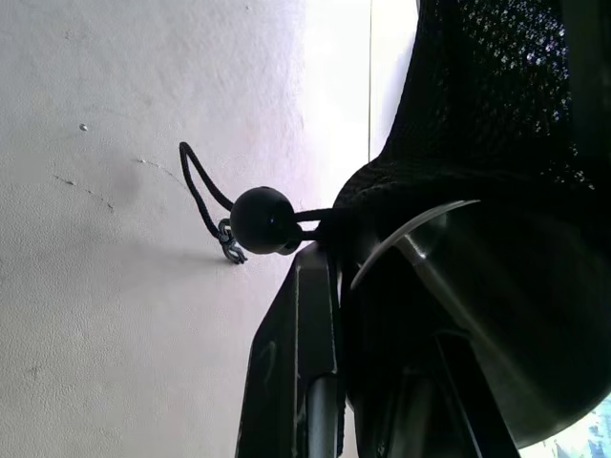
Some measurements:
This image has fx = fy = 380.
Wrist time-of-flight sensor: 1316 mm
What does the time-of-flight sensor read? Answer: The time-of-flight sensor reads 1316 mm.
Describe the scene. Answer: A black mesh pouch with a drawstring lies on a pale, lightly marked surface. Its cord runs through a round black toggle and ends in a knot. Dark gripper parts reach in from the bottom, and a smooth, curved, shiny dark object fills the lower right.
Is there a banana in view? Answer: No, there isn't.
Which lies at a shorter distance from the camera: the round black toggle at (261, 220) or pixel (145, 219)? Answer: The round black toggle at (261, 220)
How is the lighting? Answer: It is uneven, with a bright pale surface and deep shadows on the dark objects.
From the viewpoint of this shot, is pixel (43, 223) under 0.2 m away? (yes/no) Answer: Yes
